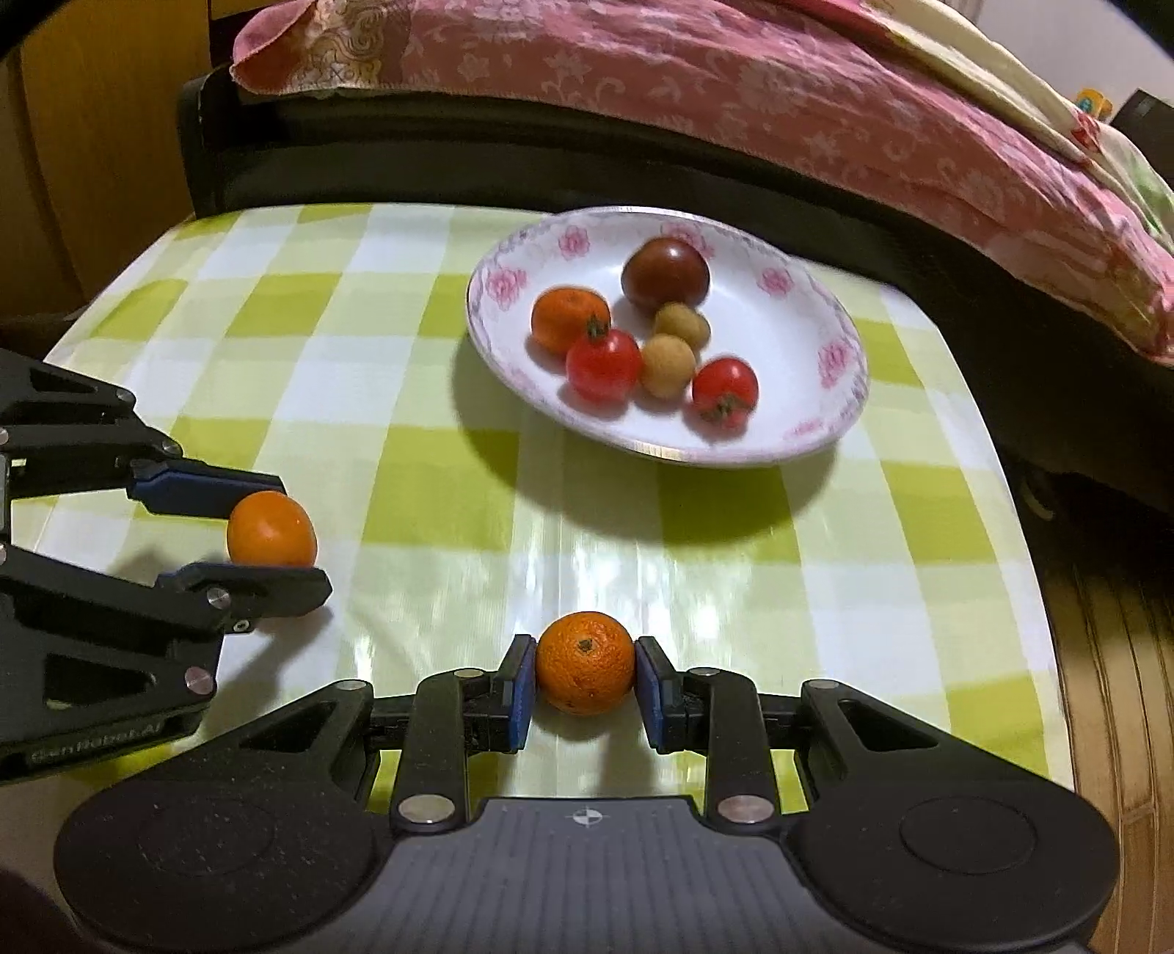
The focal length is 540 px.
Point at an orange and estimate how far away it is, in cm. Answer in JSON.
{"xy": [585, 664], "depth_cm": 13.3}
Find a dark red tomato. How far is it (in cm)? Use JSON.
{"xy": [723, 385], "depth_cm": 20.5}
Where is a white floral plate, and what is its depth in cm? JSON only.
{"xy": [772, 316], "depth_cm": 26.1}
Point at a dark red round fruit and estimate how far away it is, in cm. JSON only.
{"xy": [666, 269], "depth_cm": 23.1}
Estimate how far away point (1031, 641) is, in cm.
18.4
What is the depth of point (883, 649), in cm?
18.0
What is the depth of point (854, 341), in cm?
22.7
